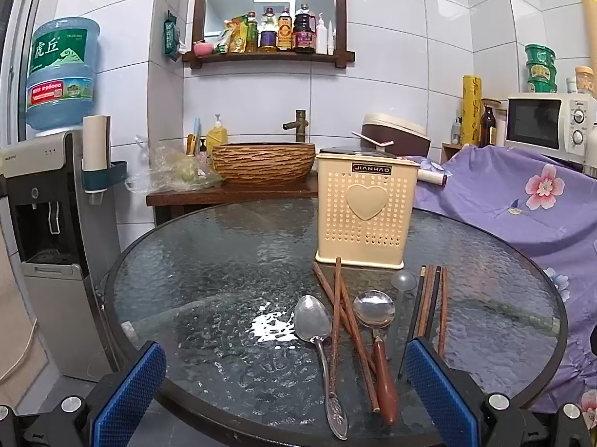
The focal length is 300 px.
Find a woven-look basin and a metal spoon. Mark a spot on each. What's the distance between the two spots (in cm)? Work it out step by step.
Woven-look basin: pixel (242, 163), depth ≈ 94.1 cm
Metal spoon: pixel (312, 324), depth ≈ 27.6 cm
Offset across the image ≈ 40.0 cm
Depth offset = 94.1 - 27.6 = 66.5 cm
Distance = sqrt(offset across the image^2 + depth offset^2) = sqrt(40.0^2 + 66.5^2) = 77.6 cm
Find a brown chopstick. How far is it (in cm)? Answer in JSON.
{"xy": [337, 275], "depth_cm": 37.3}
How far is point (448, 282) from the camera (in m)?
0.38
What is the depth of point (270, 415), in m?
0.19
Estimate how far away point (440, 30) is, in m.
1.06
